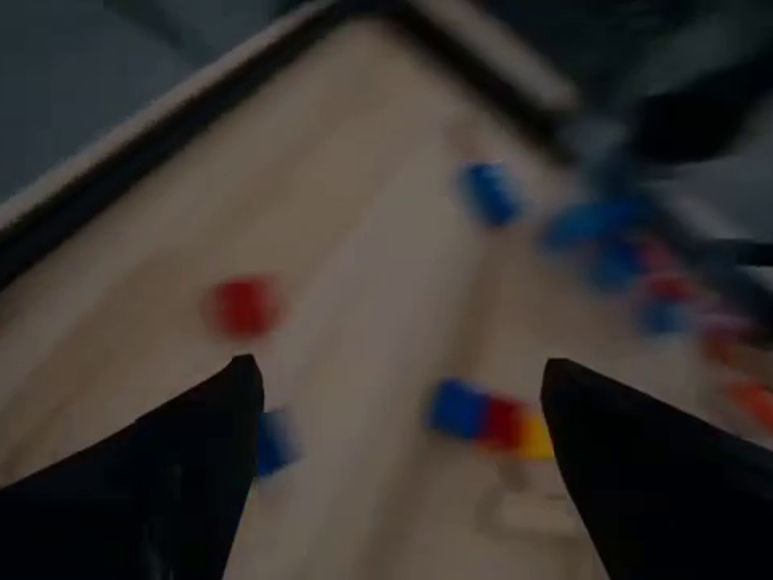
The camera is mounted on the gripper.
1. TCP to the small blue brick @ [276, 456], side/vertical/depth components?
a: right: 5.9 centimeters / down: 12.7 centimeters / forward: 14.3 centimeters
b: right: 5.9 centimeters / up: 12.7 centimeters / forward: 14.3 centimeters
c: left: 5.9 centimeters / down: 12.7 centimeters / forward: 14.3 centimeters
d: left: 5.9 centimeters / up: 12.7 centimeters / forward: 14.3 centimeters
c
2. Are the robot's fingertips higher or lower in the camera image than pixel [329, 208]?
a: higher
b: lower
b
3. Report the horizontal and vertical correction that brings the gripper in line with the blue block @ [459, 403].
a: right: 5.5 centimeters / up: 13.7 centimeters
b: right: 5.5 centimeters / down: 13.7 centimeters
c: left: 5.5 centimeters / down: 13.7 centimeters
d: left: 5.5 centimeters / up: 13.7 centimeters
b
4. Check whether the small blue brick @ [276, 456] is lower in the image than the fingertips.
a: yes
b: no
a
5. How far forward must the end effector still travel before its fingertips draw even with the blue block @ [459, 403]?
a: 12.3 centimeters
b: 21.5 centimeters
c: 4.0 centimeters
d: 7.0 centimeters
b
